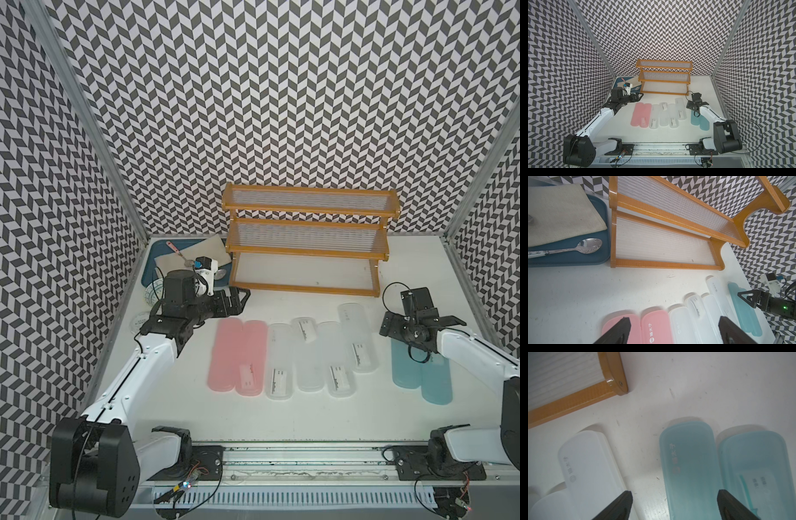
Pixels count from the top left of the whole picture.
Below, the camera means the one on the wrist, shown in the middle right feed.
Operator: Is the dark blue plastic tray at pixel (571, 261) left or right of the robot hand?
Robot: Left.
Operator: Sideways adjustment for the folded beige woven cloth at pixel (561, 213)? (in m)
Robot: Left: 0.266 m.
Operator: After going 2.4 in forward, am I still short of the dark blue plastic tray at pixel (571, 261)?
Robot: Yes.
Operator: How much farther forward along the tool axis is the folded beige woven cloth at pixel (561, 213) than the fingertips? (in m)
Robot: 0.198 m.
